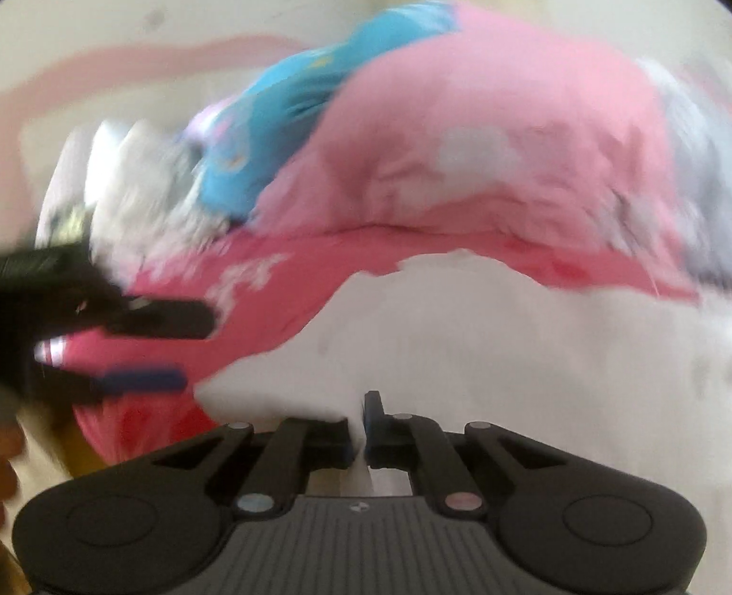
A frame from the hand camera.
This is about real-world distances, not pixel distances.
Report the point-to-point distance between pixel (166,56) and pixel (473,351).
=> 1.266 meters
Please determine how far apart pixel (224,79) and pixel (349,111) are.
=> 1.005 meters
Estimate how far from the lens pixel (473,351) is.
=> 0.212 meters
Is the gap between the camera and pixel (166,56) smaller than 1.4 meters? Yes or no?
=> yes
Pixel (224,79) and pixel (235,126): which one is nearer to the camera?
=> pixel (235,126)
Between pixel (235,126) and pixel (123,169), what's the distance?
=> 0.263 meters
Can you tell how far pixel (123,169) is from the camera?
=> 0.470 meters
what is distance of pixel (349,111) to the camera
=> 0.364 meters
